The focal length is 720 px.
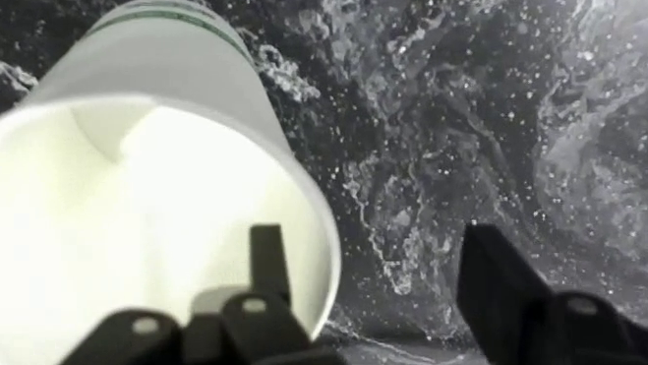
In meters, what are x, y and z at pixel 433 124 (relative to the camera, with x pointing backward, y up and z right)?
(-0.265, 0.021, 0.038)

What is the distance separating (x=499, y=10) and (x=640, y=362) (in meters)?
0.162

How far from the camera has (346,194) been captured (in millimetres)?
275

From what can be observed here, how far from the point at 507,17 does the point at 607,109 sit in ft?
0.180

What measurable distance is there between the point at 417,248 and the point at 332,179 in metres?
0.048

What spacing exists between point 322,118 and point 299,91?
1.3 centimetres

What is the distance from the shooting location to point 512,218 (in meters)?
0.291

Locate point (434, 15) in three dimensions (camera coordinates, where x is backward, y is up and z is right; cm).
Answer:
(-24.4, 5.5, 3.5)

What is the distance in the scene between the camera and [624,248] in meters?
0.306

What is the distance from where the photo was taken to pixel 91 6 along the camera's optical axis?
0.224 metres

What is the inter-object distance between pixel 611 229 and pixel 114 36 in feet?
0.696

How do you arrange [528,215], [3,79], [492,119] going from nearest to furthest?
1. [3,79]
2. [492,119]
3. [528,215]

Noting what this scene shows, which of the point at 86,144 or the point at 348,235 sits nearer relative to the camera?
the point at 86,144

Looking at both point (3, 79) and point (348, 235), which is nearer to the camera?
point (3, 79)

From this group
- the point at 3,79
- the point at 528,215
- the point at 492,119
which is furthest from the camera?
the point at 528,215

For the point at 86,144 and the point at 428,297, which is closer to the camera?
the point at 86,144

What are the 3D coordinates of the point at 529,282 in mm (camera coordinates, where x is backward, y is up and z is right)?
(-141, -19, 38)

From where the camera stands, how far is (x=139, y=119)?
240mm

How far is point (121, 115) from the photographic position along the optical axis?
23.7 cm

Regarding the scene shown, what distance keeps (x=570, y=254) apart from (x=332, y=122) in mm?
117

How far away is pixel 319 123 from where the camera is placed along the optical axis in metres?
0.258

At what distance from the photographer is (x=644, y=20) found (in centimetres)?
25.6

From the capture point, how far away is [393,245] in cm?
29.0
